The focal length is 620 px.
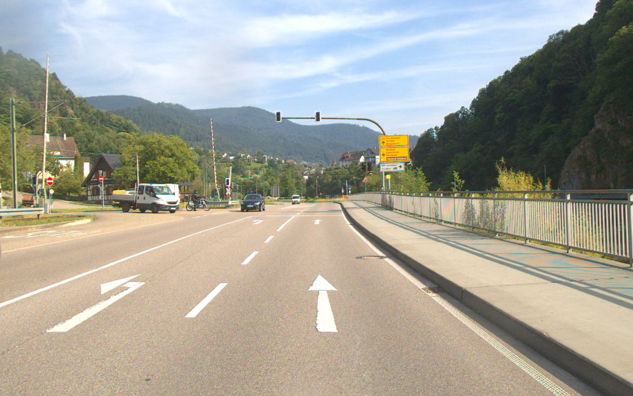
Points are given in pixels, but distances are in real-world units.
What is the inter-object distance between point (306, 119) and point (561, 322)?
41517mm

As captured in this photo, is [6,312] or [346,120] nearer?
[6,312]

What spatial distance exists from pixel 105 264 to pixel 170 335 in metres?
7.72

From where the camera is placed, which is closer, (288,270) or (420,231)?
(288,270)

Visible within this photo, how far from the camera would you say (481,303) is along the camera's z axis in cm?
812

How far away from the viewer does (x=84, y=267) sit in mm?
13587

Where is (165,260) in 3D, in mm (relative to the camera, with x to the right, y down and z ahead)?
(-3531, 1399, 14704)

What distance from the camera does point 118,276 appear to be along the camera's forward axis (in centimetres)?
1186

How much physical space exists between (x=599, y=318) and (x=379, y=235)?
46.2 feet

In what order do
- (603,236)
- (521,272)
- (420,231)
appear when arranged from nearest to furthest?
(521,272) < (603,236) < (420,231)

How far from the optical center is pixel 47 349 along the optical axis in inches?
248

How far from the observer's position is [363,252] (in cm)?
1692

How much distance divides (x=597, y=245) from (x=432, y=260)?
125 inches

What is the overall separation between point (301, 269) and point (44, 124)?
41379 mm

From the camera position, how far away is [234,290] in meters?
9.94

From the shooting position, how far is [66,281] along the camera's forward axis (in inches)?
439

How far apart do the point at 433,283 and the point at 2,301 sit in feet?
22.1

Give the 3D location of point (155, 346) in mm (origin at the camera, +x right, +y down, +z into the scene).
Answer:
(-1622, 1430, 6365)

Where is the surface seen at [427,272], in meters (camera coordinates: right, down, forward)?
(2.05, 1.31, 11.51)

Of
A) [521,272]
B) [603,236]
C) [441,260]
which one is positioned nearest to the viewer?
[521,272]

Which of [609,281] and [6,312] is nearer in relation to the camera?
[6,312]

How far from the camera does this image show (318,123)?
46942 mm

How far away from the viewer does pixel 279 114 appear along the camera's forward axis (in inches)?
1854
